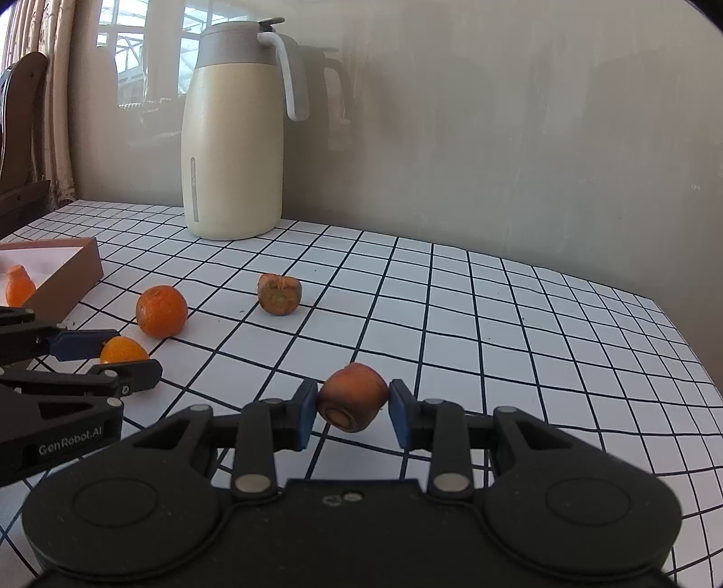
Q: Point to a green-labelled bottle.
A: Green-labelled bottle not found.
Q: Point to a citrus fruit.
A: x=123, y=349
